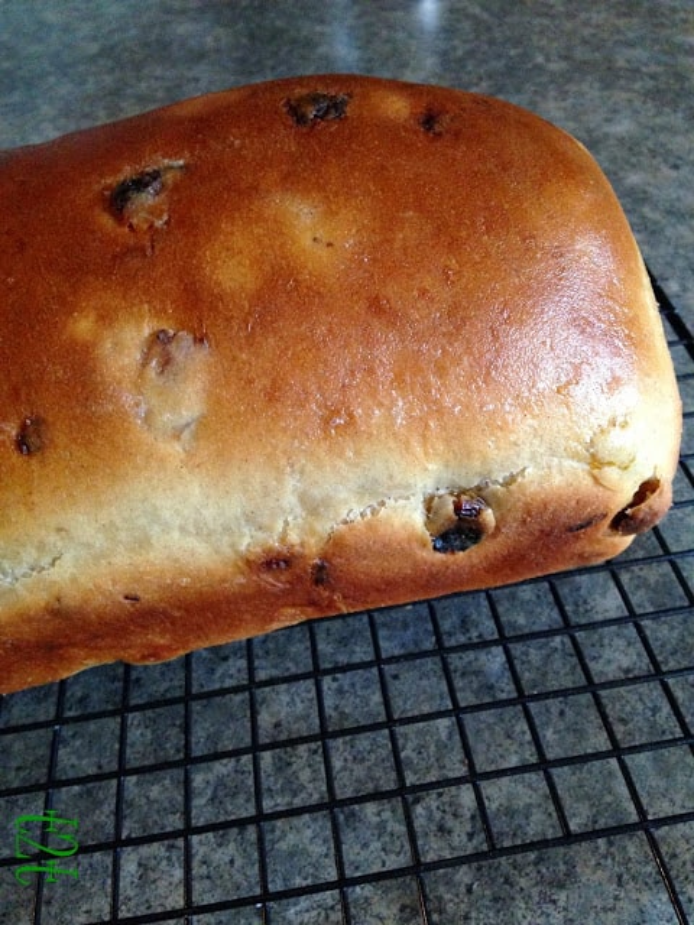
1. Quick one: is the dark raisin on crust at (145,197) under 2.3 cm wide? Return JSON.
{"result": true}
2. how long is the thing, the dark raisin on crust at (145,197)
Give it in cm. Return JSON.
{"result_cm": 1.5}
3. Estimate how far from the lens the dark raisin on crust at (145,197) is. Give it in cm. Return JSON.
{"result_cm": 22.9}
